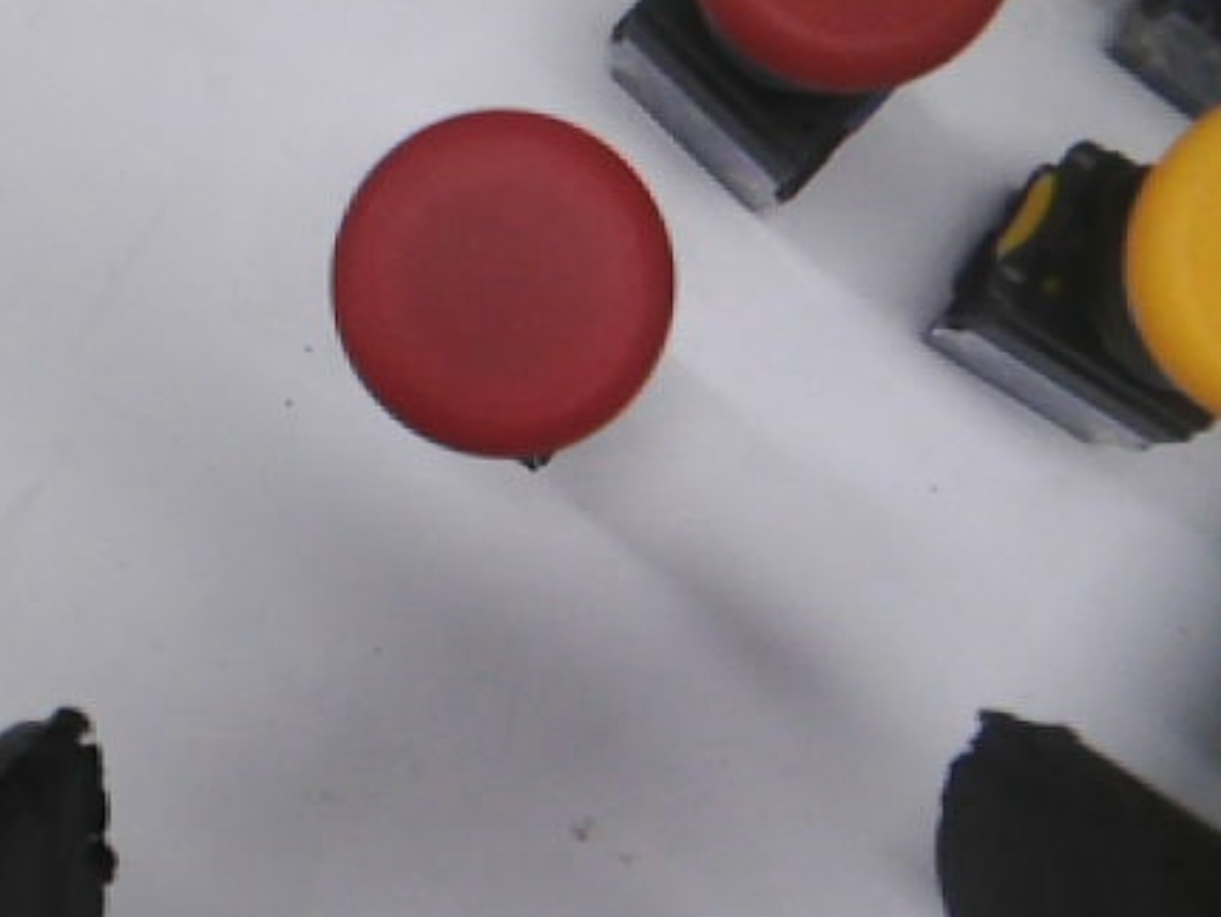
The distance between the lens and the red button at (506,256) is 6.1 in.
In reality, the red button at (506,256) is 1.5 in wide.
